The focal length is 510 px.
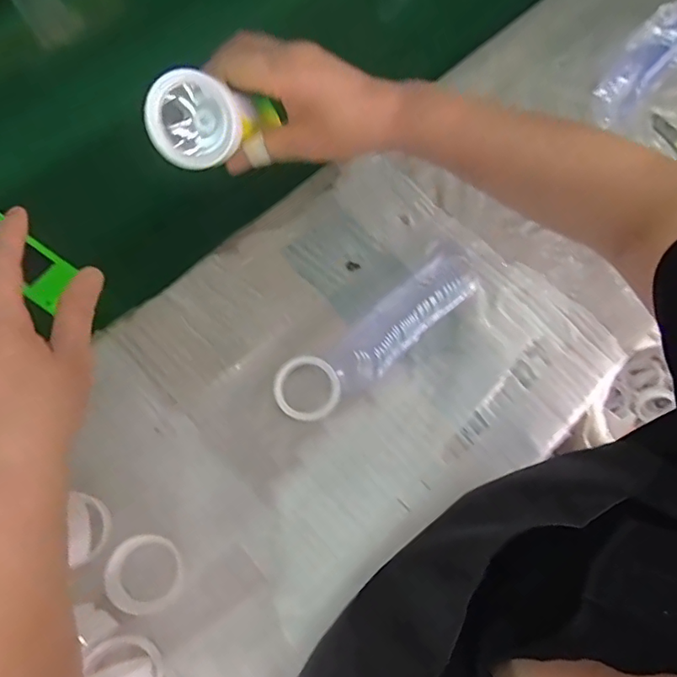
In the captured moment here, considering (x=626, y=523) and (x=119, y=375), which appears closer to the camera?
(x=626, y=523)

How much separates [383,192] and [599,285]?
22.6cm

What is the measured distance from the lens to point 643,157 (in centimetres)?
34.8

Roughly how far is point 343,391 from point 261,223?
17.4cm

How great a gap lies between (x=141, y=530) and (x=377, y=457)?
190 mm

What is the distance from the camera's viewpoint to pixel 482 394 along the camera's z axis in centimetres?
43.7

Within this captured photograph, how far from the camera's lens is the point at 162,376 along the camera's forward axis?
426 mm

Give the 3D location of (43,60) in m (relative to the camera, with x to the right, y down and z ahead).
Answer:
(-0.315, -0.297, 0.584)

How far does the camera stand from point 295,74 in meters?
0.329

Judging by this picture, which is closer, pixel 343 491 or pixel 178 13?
pixel 343 491

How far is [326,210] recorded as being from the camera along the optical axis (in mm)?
486

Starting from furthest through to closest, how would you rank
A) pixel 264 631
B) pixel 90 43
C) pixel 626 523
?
pixel 90 43 > pixel 264 631 > pixel 626 523

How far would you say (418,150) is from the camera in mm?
358

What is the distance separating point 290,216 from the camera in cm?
48.1

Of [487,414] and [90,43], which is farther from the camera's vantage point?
[90,43]

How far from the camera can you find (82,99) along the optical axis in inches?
24.49

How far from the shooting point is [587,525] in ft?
0.742

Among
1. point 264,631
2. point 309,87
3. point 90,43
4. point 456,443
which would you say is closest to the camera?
point 309,87

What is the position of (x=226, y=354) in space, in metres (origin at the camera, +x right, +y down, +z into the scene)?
(-0.094, 0.014, 0.435)

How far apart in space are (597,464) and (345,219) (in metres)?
0.312

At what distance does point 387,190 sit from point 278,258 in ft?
0.420

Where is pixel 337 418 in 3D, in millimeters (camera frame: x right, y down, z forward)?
(0, 68, 425)

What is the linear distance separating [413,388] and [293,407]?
4.11 inches
